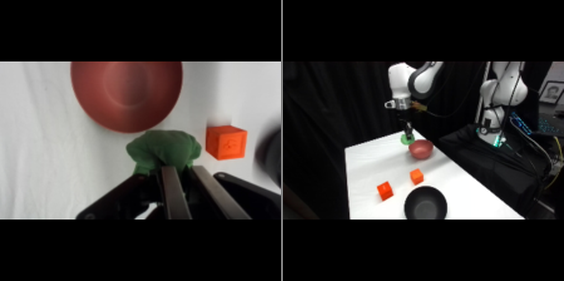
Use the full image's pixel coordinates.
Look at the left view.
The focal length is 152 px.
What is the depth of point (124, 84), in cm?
29.2
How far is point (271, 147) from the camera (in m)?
0.327
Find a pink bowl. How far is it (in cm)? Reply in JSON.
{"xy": [127, 93], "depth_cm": 29.7}
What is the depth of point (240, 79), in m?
0.309
